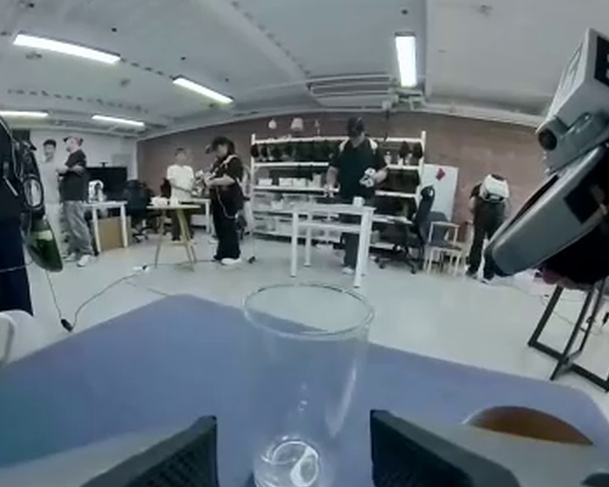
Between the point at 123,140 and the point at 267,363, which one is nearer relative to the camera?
the point at 267,363

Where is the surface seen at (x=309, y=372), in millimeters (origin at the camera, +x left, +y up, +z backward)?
(-2, -51, -95)

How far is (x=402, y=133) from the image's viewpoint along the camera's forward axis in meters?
3.874

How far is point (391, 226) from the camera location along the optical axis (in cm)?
381.0

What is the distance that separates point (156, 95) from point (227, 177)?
2.960m

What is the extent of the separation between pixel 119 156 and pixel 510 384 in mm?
6645

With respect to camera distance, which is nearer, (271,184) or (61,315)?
(61,315)

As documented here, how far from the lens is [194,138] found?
4.936 metres

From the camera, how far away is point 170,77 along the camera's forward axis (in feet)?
11.643

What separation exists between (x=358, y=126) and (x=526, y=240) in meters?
2.727

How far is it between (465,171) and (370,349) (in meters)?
4.141

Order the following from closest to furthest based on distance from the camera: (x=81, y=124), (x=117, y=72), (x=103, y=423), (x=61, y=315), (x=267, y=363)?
(x=267, y=363) → (x=103, y=423) → (x=61, y=315) → (x=117, y=72) → (x=81, y=124)

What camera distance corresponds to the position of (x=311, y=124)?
432.6 cm

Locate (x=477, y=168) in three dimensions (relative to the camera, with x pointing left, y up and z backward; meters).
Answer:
(-2.519, 1.159, -3.478)

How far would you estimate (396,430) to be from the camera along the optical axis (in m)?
0.064

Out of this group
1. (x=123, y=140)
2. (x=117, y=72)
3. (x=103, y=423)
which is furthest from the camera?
(x=123, y=140)

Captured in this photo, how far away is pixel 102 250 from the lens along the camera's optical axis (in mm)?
3229

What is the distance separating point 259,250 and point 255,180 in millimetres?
1478

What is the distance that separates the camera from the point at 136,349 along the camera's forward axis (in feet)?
0.847

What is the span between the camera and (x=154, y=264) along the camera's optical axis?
2761 mm

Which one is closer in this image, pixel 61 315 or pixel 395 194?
pixel 61 315

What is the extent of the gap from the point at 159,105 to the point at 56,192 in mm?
2751

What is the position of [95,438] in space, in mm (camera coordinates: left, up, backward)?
(164, -147, -133)
